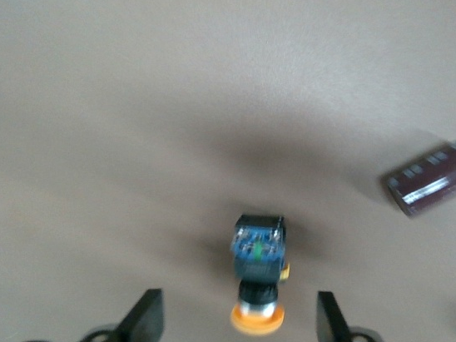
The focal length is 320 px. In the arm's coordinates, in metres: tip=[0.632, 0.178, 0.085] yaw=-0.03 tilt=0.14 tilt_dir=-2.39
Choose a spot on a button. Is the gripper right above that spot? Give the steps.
Button: at (259, 272)
Going straight down, the gripper lands at: (254, 258)
Error right in the image ≈ 0.003 m
Error up in the image ≈ -0.011 m
Image right, in the arm's axes = (cos(yaw), sin(yaw)) = (cos(-0.03), sin(-0.03)) = (1.000, -0.030)
Image up, in the arm's axes = (-sin(yaw), cos(yaw)) = (0.030, 1.000)
Move = error right × image right + error up × image up = 0.003 × (1.000, -0.030) + (-0.011) × (0.030, 1.000) = (0.003, -0.011) m
Goal = tip + move = (0.632, 0.178) + (0.003, -0.011) = (0.635, 0.167) m
Distance to move = √(0.003² + (-0.011)²) = 0.011 m
Lined up (within 0.02 m)? 0.011 < 0.02, so yes
